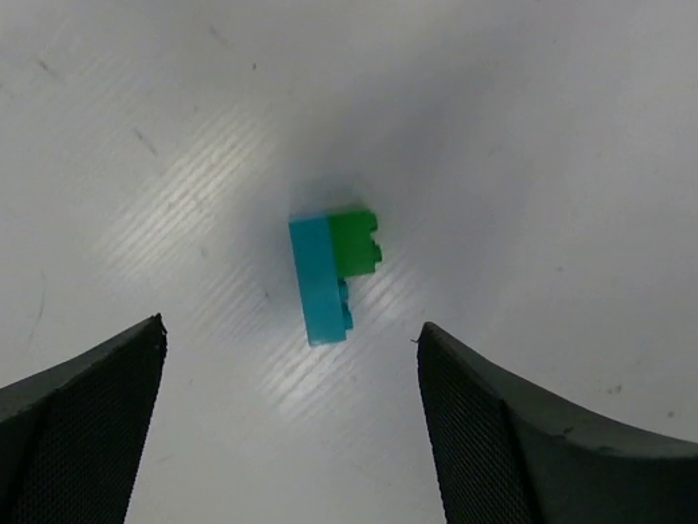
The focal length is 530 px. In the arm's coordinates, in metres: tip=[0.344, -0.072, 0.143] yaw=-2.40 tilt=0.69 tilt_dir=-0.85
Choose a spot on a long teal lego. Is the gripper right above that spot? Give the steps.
Long teal lego: pixel (324, 292)
Spot straight below the gripper: (295, 263)
Gap right in the image ≈ 0.015 m
Gap up in the image ≈ -0.014 m
Image right, in the arm's axes = (cos(yaw), sin(yaw)) = (cos(-2.40), sin(-2.40)) = (-0.737, -0.675)
Image up, in the arm's axes = (-sin(yaw), cos(yaw)) = (0.675, -0.737)
Move = gap right * image right + gap up * image up = 0.015 * (-0.737, -0.675) + (-0.014) * (0.675, -0.737) = (-0.021, 0.000) m
Goal = tip + move = (0.344, -0.072) + (-0.021, 0.000) = (0.323, -0.072) m
Length of the move = sqrt((-0.021)^2 + 0.000^2) = 0.021 m
Lined up (within 0.02 m)? 0.021 >= 0.02, so no
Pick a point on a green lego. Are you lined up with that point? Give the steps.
Green lego: pixel (357, 251)
Spot straight below the gripper: (295, 263)
Gap right in the image ≈ 0.030 m
Gap up in the image ≈ 0.006 m
Image right, in the arm's axes = (cos(yaw), sin(yaw)) = (cos(-2.40), sin(-2.40)) = (-0.737, -0.675)
Image up, in the arm's axes = (-sin(yaw), cos(yaw)) = (0.675, -0.737)
Move = gap right * image right + gap up * image up = 0.030 * (-0.737, -0.675) + 0.006 * (0.675, -0.737) = (-0.018, -0.025) m
Goal = tip + move = (0.344, -0.072) + (-0.018, -0.025) = (0.326, -0.097) m
Length of the move = sqrt((-0.018)^2 + (-0.025)^2) = 0.031 m
Lined up (within 0.02 m)? 0.031 >= 0.02, so no
